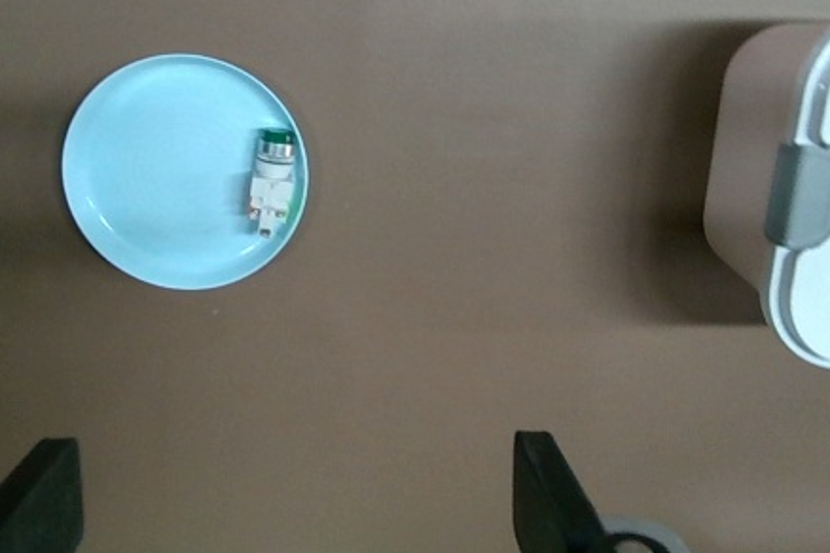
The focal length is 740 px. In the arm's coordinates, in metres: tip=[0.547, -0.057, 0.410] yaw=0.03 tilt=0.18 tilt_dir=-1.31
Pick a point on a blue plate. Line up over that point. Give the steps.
Blue plate: at (162, 139)
Going straight down, the gripper lands at: (310, 115)
Gap right in the image: about -0.114 m
Gap up in the image: about -0.014 m
Image right, in the arm's axes = (cos(yaw), sin(yaw)) = (cos(0.03), sin(0.03)) = (1.000, 0.030)
Image up, in the arm's axes = (-sin(yaw), cos(yaw)) = (-0.030, 1.000)
Move = gap right * image right + gap up * image up = -0.114 * (1.000, 0.030) + (-0.014) * (-0.030, 1.000) = (-0.114, -0.017) m
New position = tip + move = (0.547, -0.057) + (-0.114, -0.017) = (0.433, -0.074) m
Distance to move = sqrt((-0.114)^2 + (-0.017)^2) = 0.115 m
Lined up before the move (within 0.02 m)? 0.115 >= 0.02, so no
